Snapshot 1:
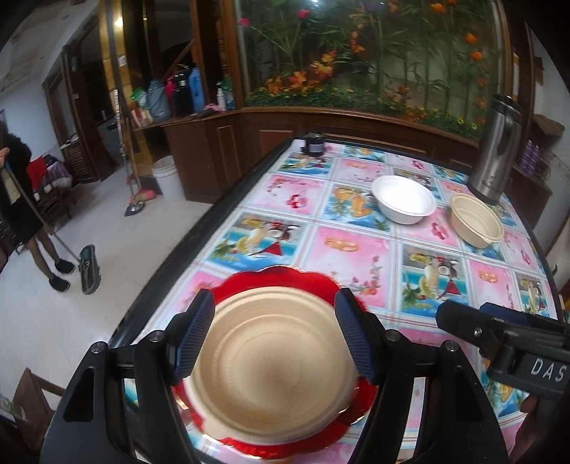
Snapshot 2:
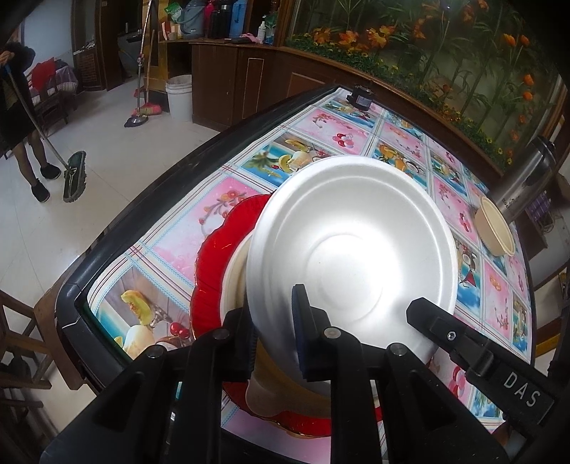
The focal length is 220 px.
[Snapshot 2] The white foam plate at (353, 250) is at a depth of 15cm.
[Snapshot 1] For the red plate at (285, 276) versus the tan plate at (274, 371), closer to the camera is the tan plate.
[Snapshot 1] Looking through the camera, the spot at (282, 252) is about 33cm away.
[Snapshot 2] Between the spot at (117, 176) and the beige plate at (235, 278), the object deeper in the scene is the spot at (117, 176).
